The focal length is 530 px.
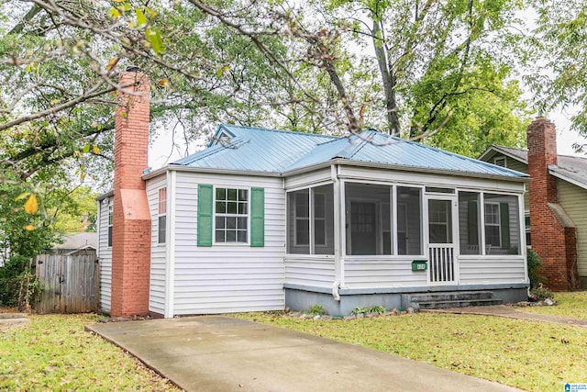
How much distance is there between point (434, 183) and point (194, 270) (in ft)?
19.3

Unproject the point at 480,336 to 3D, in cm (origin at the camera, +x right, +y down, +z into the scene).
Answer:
(293, 220, 826)

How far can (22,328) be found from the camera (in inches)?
398

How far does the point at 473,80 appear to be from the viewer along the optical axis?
22.6 m

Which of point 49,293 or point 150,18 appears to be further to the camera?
point 49,293

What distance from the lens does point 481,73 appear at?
2245 cm

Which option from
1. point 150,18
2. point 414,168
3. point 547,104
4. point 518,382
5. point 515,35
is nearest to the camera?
point 150,18

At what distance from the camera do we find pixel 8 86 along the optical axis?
5.93m

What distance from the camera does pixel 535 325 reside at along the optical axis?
935 cm

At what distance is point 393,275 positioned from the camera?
1160 cm

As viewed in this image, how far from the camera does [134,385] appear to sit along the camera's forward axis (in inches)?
211

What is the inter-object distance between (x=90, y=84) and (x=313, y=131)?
20.6 metres

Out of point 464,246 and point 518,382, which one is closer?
point 518,382

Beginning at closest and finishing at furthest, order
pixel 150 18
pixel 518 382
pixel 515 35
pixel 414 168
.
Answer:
pixel 150 18 < pixel 518 382 < pixel 414 168 < pixel 515 35

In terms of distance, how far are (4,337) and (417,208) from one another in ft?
37.2

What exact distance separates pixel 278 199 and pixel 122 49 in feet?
28.4

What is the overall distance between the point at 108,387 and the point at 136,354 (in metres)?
1.46

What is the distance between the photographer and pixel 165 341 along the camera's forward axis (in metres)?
7.72

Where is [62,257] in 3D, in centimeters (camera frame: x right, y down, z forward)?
(-614, 163, 1400)

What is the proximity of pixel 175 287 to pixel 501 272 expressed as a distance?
313 inches

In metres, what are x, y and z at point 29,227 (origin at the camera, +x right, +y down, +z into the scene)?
(-1.66, 0.20, 3.32)

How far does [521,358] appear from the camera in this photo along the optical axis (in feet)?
21.8
